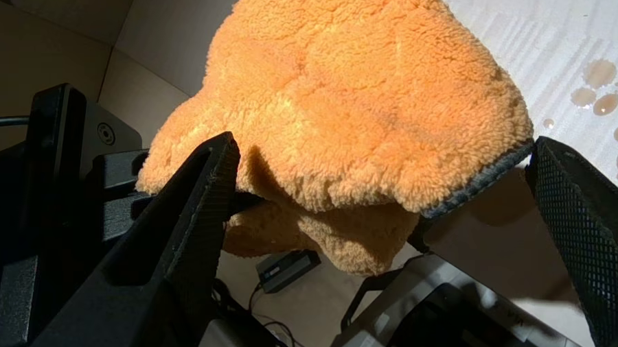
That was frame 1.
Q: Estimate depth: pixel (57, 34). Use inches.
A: 27.3 inches.
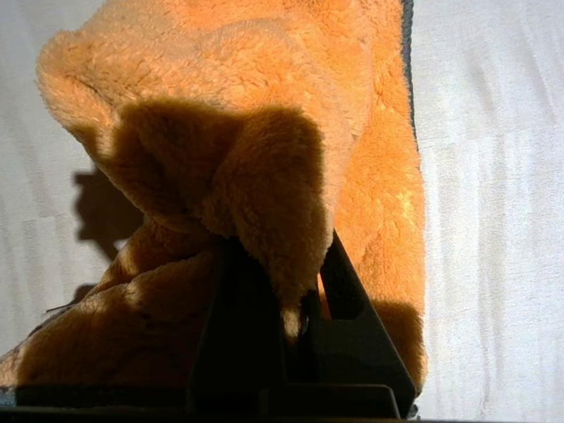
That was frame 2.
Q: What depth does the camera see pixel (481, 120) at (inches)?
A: 6.2 inches.
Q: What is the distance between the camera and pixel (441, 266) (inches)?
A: 6.2 inches.
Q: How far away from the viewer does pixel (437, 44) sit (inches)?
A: 6.0 inches.
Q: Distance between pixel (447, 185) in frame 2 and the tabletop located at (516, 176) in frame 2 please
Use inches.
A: 1.2 inches.
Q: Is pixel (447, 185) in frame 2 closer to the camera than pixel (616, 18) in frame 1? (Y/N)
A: Y.
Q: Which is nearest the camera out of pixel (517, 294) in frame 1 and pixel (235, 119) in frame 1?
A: Pixel (235, 119) in frame 1.
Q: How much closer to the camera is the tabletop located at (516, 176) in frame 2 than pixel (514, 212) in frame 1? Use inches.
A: 6.5 inches.
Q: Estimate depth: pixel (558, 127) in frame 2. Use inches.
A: 6.5 inches.
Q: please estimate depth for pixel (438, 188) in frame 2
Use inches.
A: 6.1 inches.
